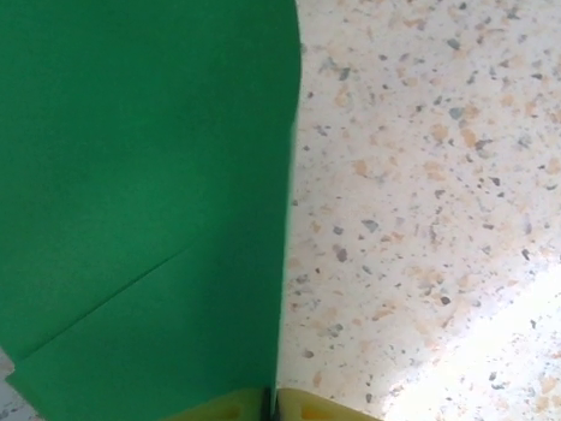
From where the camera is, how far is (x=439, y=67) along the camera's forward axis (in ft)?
0.370

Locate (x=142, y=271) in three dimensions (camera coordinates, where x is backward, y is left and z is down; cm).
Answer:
(-10.9, 3.3, 1.4)

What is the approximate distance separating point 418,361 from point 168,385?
0.199 ft

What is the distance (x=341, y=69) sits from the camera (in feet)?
0.370

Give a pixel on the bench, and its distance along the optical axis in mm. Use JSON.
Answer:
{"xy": [457, 132], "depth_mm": 113}

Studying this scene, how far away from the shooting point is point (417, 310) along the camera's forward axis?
113 millimetres

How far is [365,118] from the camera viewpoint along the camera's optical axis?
0.370 ft

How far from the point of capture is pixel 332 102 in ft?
0.370

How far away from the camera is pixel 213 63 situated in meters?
0.110

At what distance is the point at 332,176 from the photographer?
0.113 metres

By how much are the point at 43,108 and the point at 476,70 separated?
0.102m

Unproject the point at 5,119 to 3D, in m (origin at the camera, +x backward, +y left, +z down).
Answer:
(-0.108, 0.064, -0.021)

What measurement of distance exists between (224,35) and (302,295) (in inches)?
2.51

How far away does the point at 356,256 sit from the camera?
0.113 meters

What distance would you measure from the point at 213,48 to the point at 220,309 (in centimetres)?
6.1
